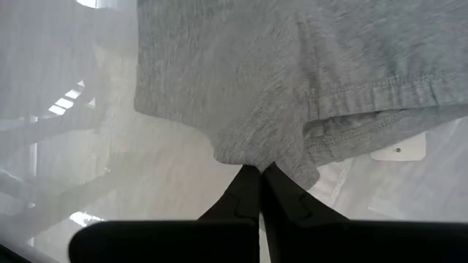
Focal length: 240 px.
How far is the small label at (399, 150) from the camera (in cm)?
17.7
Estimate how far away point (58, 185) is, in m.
0.26
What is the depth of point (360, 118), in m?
0.17
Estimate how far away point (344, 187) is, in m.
0.19
